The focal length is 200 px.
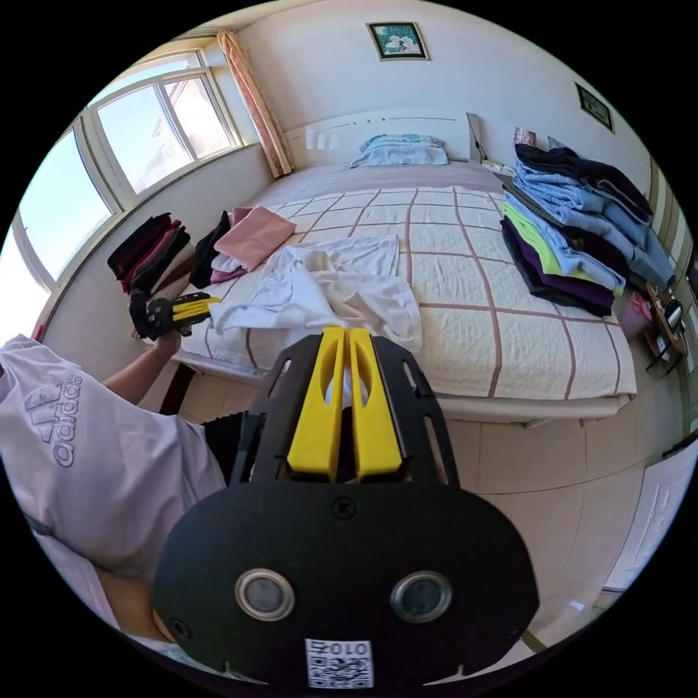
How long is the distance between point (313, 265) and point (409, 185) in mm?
773

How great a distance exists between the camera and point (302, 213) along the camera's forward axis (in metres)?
0.755

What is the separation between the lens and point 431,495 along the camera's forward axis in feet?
0.153

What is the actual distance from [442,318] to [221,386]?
120.9cm

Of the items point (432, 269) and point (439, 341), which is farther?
point (432, 269)

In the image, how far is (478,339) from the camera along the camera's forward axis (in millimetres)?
308

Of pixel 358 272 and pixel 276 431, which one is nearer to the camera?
pixel 276 431

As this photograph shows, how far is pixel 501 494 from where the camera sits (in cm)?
54.3

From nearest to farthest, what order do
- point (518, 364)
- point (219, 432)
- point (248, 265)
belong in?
1. point (518, 364)
2. point (219, 432)
3. point (248, 265)

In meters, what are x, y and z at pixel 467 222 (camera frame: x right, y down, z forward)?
(0.368, -0.417, 0.495)

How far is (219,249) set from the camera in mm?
481

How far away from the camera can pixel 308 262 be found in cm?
42.6

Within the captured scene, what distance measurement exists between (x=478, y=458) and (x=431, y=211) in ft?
3.016

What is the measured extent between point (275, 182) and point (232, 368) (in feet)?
6.194

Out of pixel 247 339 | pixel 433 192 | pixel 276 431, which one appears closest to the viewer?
pixel 276 431

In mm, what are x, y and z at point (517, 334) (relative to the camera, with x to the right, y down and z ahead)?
(299, -40, 290)

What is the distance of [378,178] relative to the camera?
0.885 m

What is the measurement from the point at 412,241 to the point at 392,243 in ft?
0.191

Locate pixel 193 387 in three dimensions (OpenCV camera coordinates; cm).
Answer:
(-105.4, 20.4, 113.3)

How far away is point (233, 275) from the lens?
561 millimetres

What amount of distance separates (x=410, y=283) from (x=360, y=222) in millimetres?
355

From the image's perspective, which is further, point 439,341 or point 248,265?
point 248,265

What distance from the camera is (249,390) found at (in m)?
1.009
